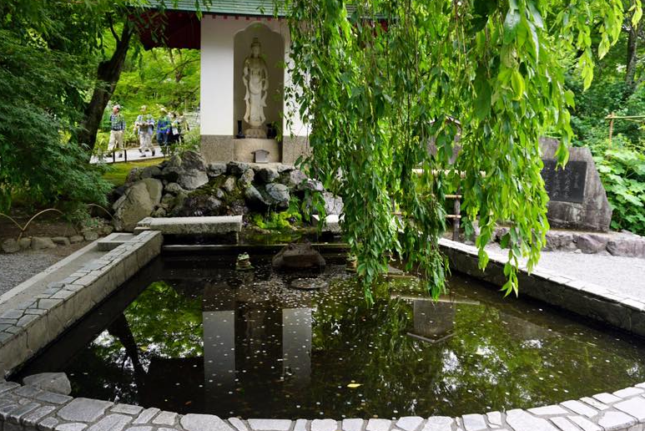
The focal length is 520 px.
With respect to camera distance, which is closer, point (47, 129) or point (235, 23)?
point (47, 129)

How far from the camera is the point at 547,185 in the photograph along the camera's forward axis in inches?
348

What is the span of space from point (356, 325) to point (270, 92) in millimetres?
9912

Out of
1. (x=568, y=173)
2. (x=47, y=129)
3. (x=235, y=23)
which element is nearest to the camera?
(x=47, y=129)

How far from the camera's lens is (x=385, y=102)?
9.41 feet

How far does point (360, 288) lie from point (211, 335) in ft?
6.59

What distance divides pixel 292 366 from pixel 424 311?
170 centimetres

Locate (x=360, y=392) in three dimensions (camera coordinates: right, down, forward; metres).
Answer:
(0.26, 1.21, 3.60)

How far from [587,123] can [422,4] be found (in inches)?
395

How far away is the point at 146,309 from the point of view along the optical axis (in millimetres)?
5412

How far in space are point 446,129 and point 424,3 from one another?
0.99m

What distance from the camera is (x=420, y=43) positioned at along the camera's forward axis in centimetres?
319

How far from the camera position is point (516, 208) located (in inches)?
92.7

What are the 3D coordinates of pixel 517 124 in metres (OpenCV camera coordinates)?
(0.83, -0.39, 2.23)

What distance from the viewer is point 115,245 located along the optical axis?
23.3 ft

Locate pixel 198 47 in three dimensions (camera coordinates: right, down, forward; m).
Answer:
(-3.41, -4.61, 14.06)

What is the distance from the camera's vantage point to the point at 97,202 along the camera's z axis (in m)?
8.51

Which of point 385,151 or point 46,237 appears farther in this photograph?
point 46,237

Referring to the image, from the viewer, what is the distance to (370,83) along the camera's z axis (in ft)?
9.81

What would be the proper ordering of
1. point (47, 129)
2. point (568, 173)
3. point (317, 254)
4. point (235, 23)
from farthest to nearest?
point (235, 23) > point (568, 173) > point (317, 254) > point (47, 129)

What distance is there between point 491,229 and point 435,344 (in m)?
2.24

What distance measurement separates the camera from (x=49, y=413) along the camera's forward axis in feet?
8.83
